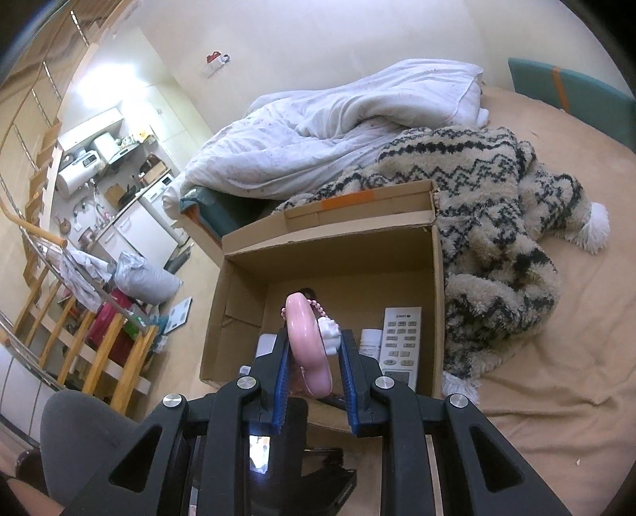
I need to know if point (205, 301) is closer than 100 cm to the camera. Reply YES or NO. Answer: NO.
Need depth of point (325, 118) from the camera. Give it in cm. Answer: Looking through the camera, point (325, 118) is about 67.3 cm away.
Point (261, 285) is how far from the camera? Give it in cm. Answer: Point (261, 285) sits 39.8 cm from the camera.
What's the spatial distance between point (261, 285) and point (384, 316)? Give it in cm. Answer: The real-world distance between point (261, 285) and point (384, 316) is approximately 20.6 cm.
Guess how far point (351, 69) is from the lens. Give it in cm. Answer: Seen from the camera, point (351, 69) lies at a depth of 112.9 cm.
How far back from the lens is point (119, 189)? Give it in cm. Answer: Point (119, 189) sits 223.4 cm from the camera.
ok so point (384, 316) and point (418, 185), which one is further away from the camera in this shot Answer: Of point (384, 316) and point (418, 185), the camera is farther from point (418, 185).
